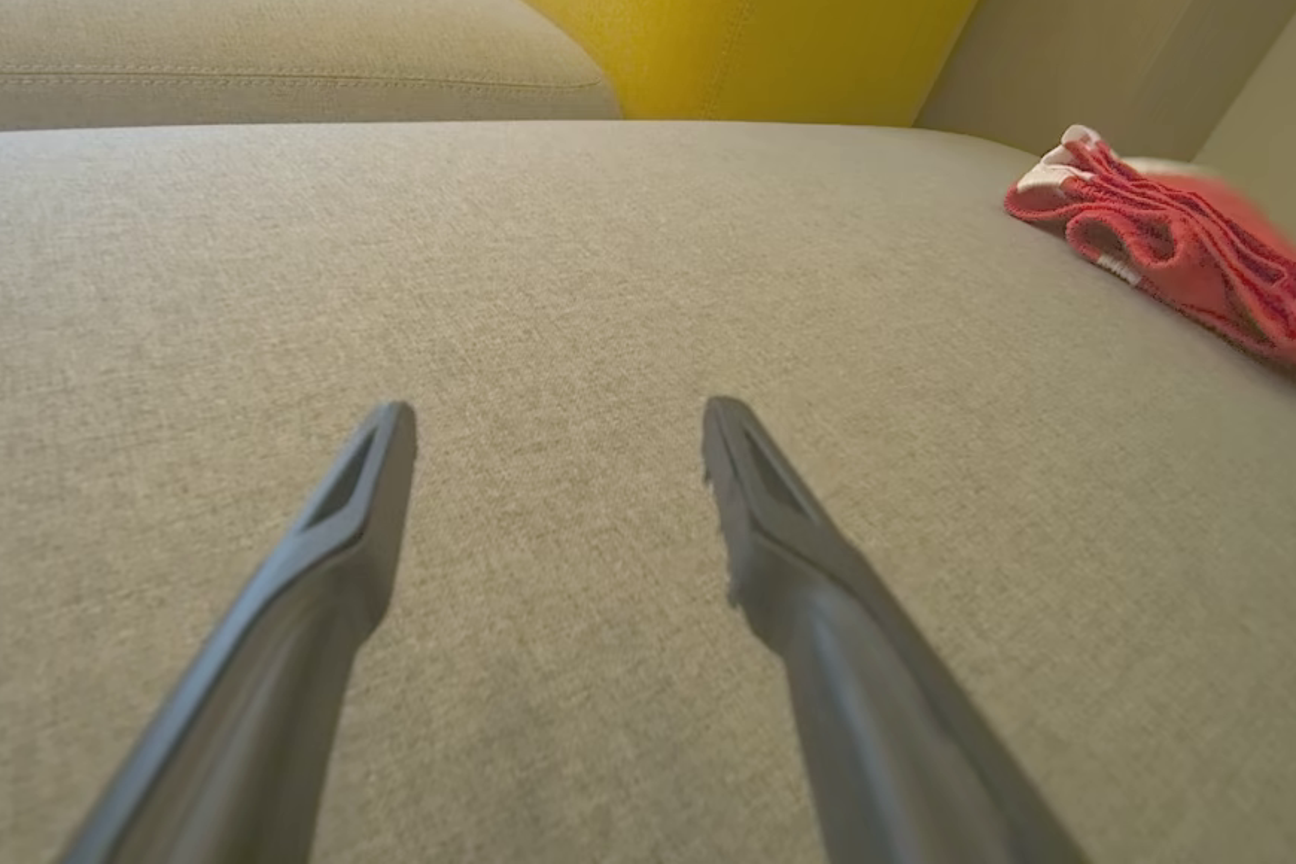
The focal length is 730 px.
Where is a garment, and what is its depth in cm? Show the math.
Location: (1225, 270)
Endpoints: (1215, 336), (1277, 230)
Span in pixels = sqrt((1277 - 1215)**2 + (336 - 230)**2) = 123 px
True span ~ 5.3 cm
Depth = focal length * true span / span in pixels = 730 * 5.3 / 123 = 31.5 cm
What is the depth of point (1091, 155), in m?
0.360
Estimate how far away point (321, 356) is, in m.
0.170
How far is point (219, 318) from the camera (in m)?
0.173
